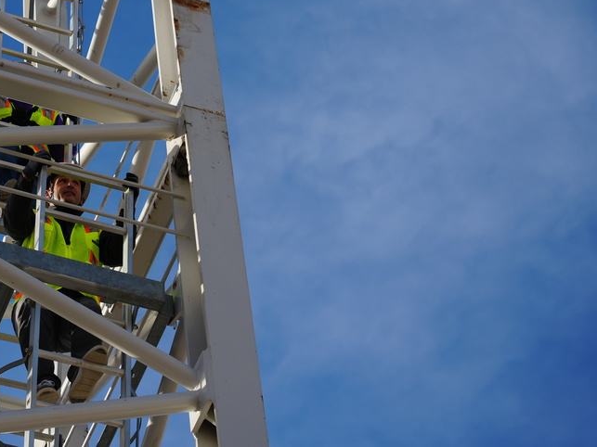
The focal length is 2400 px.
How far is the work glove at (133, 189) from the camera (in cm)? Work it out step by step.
Edge pixels: (131, 172), (134, 205)
Physical size ≈ 15.8 cm
Size in pixels = √((134 − 131)² + (205 − 172)²) = 33 px
Depth = focal length × physical size ÷ size in pixels = 2400 × 15.8 ÷ 33 = 1149.1 cm
